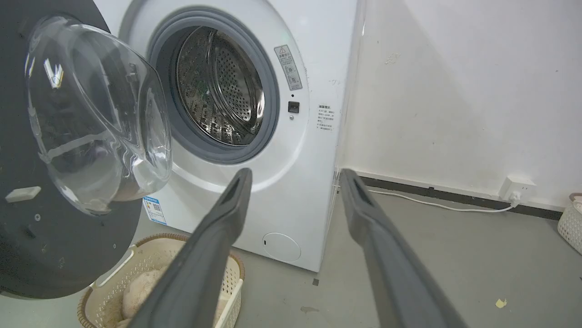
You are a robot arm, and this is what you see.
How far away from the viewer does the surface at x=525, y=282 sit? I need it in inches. about 24 in
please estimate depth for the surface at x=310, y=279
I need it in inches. about 25 in
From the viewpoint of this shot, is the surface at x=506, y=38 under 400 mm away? no
